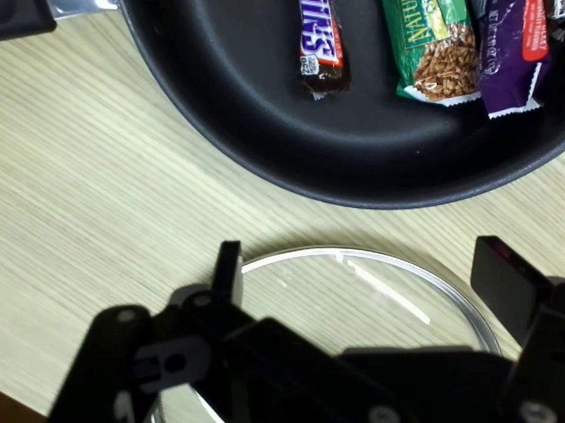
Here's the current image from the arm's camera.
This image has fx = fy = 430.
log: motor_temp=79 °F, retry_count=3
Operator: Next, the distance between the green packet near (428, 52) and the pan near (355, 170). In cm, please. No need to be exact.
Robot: 8
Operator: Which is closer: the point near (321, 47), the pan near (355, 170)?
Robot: point near (321, 47)
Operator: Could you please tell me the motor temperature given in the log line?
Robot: The motor temperature in the log line is 79 °F.
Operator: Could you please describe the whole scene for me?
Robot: A dark pan holding several wrapped snacks, including a green packet and a purple one, sits on a pale wood-grain surface. Below it is a clear, round lid with a metal rim, partly hidden by the black gripper. The gripper's fingers reach in from the bottom and right of the view.
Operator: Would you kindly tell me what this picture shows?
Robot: It shows a black gripper over a clear lid with a metal rim, next to a dark pan with wrapped snacks in it on a light wood-grain surface.
